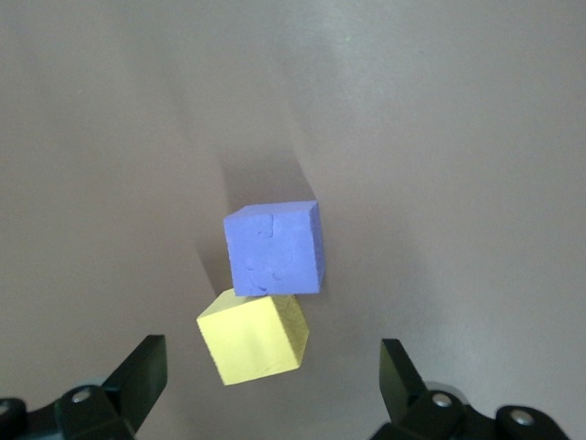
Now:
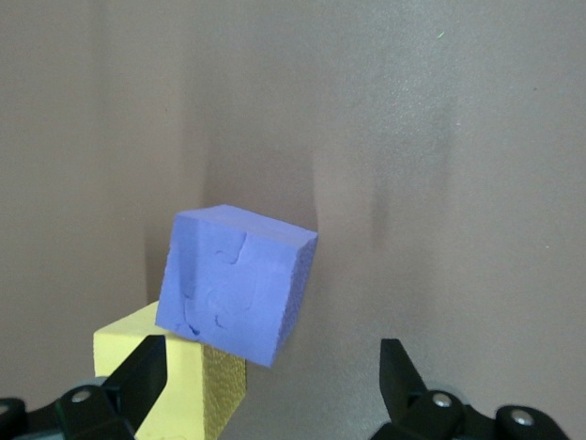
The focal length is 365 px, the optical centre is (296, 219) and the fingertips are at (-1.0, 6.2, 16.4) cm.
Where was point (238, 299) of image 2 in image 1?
[283, 257]
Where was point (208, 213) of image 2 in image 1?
[242, 212]
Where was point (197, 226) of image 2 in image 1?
[240, 221]
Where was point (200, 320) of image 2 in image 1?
[263, 280]
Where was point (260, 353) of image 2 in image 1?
[310, 286]
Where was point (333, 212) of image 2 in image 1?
[322, 182]
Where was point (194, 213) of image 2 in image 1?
[234, 215]
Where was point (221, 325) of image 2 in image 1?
[278, 279]
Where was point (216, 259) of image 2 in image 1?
[260, 237]
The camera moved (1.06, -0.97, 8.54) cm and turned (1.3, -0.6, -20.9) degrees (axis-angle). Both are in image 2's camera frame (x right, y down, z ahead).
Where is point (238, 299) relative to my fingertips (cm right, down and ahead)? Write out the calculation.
In image 1: (283, 257)
Lens distortion: small
Without the rotation = (283, 257) rotated by (-1.3, 0.6, 20.9) degrees = (272, 259)
Shift in y = 259 − 299 = -40 px
Pixels from centre = 259 − 219 = 40 px
Depth = (focal length × move down − pixels from centre × move ahead) / shift = (365 × (-0.97) − 40 × 8.54) / (-40) = (-354.05 − 341.6) / (-40) = -695.65 / (-40) = 17.4 cm
Right of the camera = (x − centre x) × depth / focal length = (238 − 296) × 17.4 / 365 = -2.8 cm
Down from the camera = (y − centre y) × depth / focal length = (299 − 219) × 17.4 / 365 = 3.8 cm
From the fingertips = (right, down, depth) − fingertips = (-2.8, 3.8, 17.4) − (-1.0, 6.2, 16.4) = (-1.8, -2.4, 1.0) cm
Between the fingers? no
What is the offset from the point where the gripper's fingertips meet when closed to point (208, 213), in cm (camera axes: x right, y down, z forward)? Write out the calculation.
In image 1: (242, 212)
Lens distortion: small
Without the rotation = (242, 212) rotated by (-1.3, 0.6, 20.9) degrees = (250, 202)
Shift in x = 250 − 208 = 42 px
Pixels from centre = 250 − 296 = -46 px
Depth = (focal length × move right − pixels from centre × move ahead) / shift = (365 × 1.06 − (-46) × 8.54) / 42 = (386.9 − (-392.84)) / 42 = 779.74 / 42 = 18.6 cm
Right of the camera = (x − centre x) × depth / focal length = (208 − 296) × 18.6 / 365 = -4.5 cm
Down from the camera = (y − centre y) × depth / focal length = (213 − 219) × 18.6 / 365 = -0.3 cm
From the fingertips = (right, down, depth) − fingertips = (-4.5, -0.3, 18.6) − (-1.0, 6.2, 16.4) = (-3.5, -6.5, 2.2) cm
Between the fingers? no
